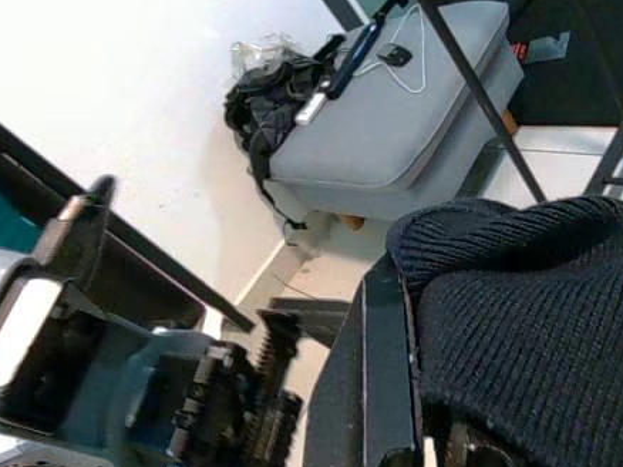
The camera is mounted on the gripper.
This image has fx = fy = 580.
- I'd like the distance from the camera to the spot at pixel [421, 94].
A. 1069 millimetres B. 609 millimetres C. 346 millimetres D. 1879 millimetres
- A
- camera to the spot at pixel [224, 291] distance pls
A. 2487 millimetres B. 6738 millimetres C. 1511 millimetres D. 4094 millimetres
- C
- Range to the knit at [578, 331]?
A. 122 millimetres B. 33 millimetres C. 64 millimetres
- C
- How far does the camera sit from the spot at pixel [278, 244]?
A. 982 millimetres B. 2460 millimetres C. 621 millimetres D. 1554 millimetres
- D
- Please report how much more distance separates the camera from the spot at pixel [246, 457] than from the spot at pixel [528, 403].
A. 169 millimetres B. 272 millimetres
- A
- Compare the spot at pixel [444, 134] with the spot at pixel [453, 419]: which one is closer to the camera?
A. the spot at pixel [444, 134] B. the spot at pixel [453, 419]
- B
